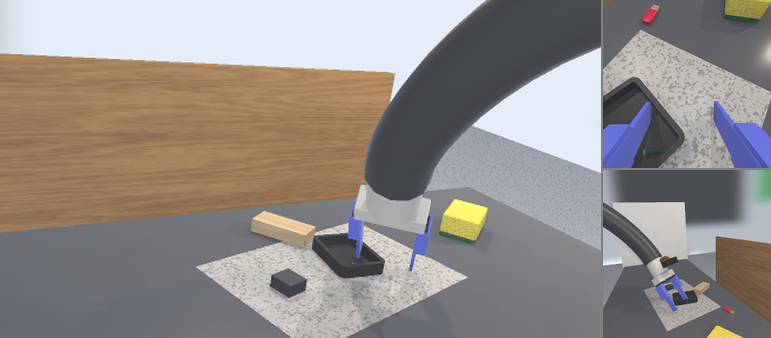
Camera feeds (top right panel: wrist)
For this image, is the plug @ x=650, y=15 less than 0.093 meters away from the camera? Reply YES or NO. NO
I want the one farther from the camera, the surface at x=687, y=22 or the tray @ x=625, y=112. The surface at x=687, y=22 is the more distant one.
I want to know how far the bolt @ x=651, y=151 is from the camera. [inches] The depth is 5.3 inches.
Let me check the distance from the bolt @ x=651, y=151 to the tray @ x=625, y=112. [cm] I get 5.5 centimeters.
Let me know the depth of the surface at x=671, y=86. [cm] The surface at x=671, y=86 sits about 17.3 centimeters away.
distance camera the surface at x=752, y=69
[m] Its depth is about 0.188 meters.
